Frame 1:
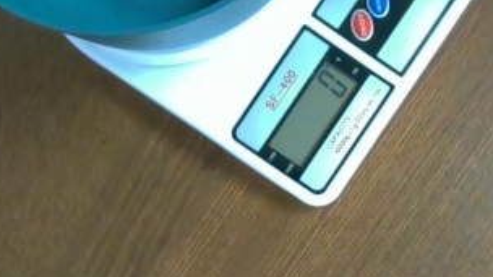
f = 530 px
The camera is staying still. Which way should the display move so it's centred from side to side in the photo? left
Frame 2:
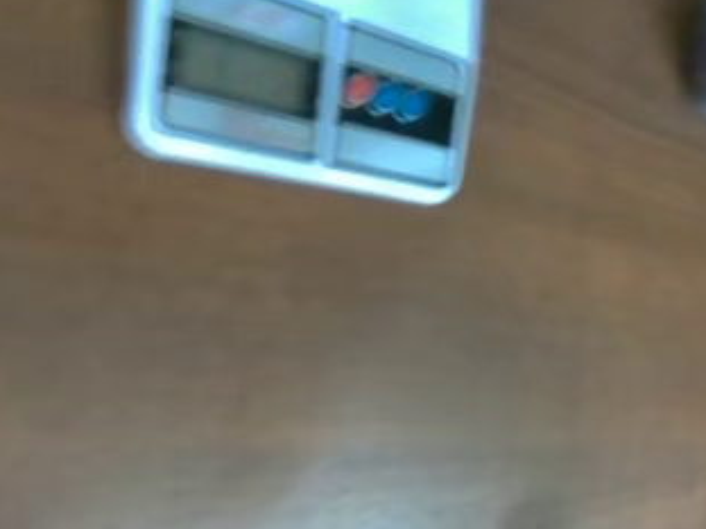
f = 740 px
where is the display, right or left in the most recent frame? left
